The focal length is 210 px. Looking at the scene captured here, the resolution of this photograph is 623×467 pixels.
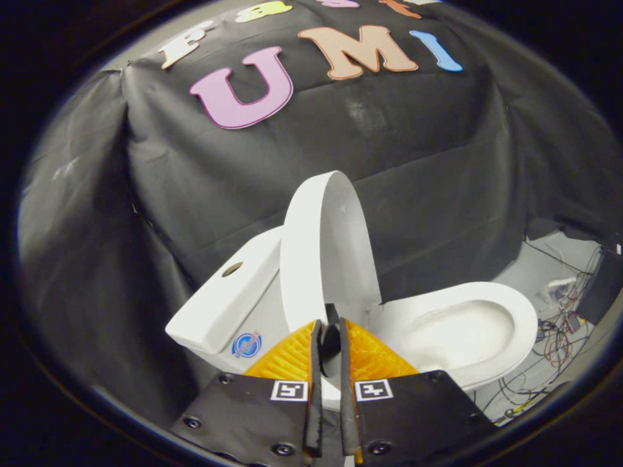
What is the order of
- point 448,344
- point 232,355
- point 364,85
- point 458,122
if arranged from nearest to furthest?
point 232,355 → point 448,344 → point 364,85 → point 458,122

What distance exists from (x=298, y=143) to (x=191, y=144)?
0.345 m

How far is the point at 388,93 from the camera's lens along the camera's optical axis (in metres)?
0.490

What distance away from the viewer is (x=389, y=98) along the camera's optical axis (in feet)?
1.646

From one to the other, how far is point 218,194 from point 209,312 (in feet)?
1.529

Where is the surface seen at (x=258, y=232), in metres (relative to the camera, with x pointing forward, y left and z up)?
(0.639, 0.163, 0.004)

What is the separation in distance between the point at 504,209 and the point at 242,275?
1024mm

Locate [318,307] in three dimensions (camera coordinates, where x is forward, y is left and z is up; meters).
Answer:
(0.130, -0.004, -0.054)

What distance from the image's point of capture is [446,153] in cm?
58.2

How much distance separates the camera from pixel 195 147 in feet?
1.779

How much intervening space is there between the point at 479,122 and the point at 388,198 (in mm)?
579

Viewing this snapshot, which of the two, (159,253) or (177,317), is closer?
(177,317)

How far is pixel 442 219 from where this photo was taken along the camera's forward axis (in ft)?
2.152

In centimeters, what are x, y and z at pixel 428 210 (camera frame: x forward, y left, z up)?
(64.5, -39.7, 9.5)

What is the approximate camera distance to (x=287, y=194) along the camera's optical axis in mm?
616

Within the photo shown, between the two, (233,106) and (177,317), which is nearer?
(177,317)

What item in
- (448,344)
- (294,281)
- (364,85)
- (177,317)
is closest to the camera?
(294,281)

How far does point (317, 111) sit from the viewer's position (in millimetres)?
524

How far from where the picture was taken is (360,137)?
0.561 m

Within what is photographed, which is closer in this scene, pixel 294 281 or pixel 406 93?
pixel 294 281

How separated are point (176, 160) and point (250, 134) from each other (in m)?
0.259

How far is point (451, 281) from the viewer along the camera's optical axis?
0.738 metres

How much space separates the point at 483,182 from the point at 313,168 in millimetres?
668
